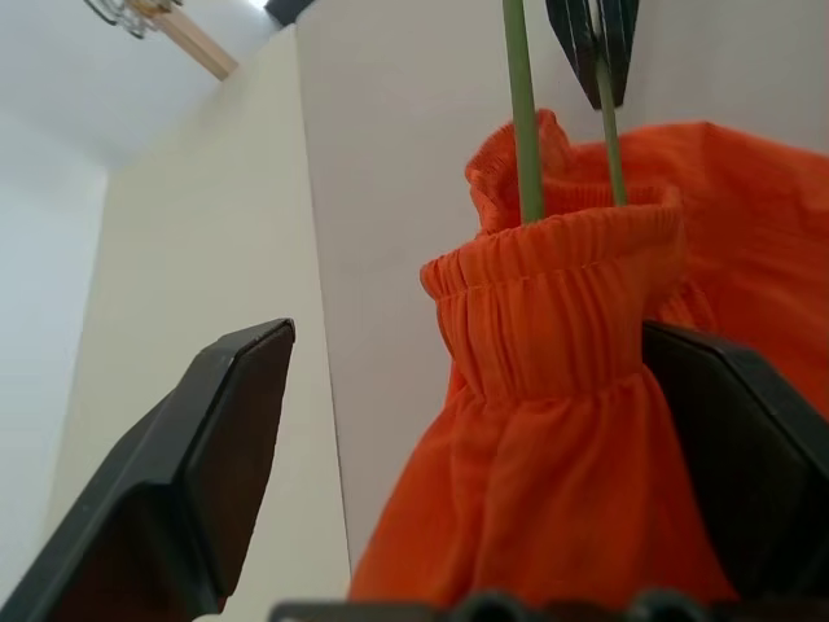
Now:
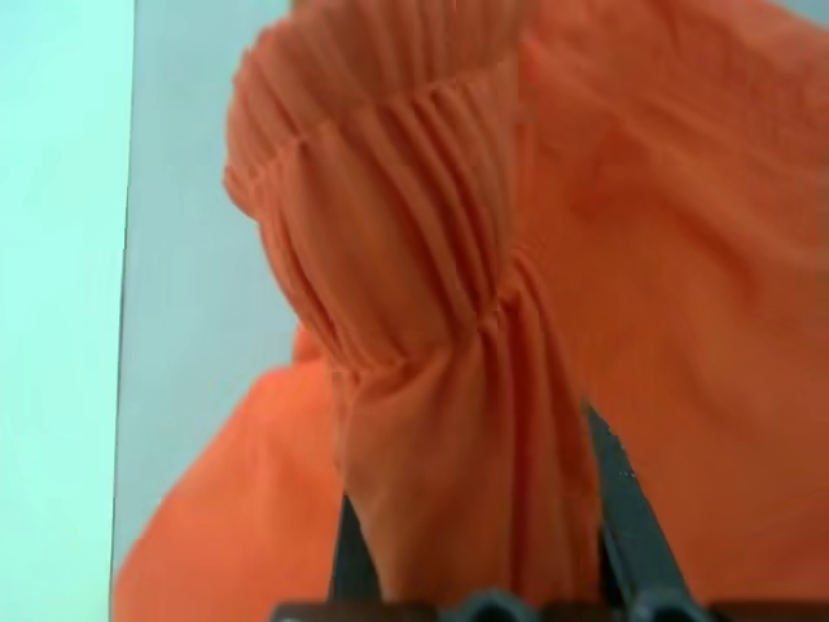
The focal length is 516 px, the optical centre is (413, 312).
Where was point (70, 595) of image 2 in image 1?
out of view
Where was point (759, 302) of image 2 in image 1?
out of view
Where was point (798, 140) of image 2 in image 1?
out of view
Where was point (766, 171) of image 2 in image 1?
out of view
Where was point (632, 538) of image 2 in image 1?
on the gripper
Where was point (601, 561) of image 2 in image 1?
on the gripper
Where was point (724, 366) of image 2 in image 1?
out of view
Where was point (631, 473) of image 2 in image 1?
on the gripper
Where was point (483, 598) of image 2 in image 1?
on the gripper
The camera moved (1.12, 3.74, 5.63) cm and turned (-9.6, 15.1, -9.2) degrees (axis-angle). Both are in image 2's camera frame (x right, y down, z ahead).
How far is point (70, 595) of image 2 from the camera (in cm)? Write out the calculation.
Same point in image 1: out of view, so can't triangulate
Estimated depth ≈ 21.2 cm
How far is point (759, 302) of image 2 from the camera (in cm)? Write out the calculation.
Same point in image 1: out of view, so can't triangulate
Estimated depth ≈ 14.1 cm
